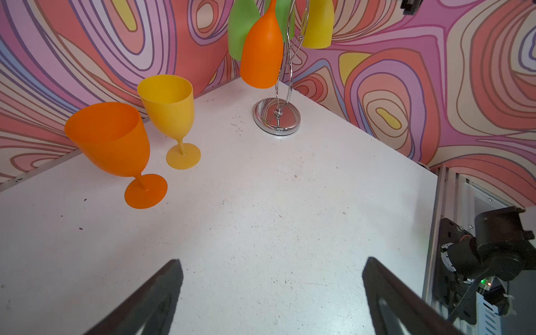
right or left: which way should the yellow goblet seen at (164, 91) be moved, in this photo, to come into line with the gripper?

right

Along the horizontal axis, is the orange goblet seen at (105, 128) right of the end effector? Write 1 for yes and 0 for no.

0

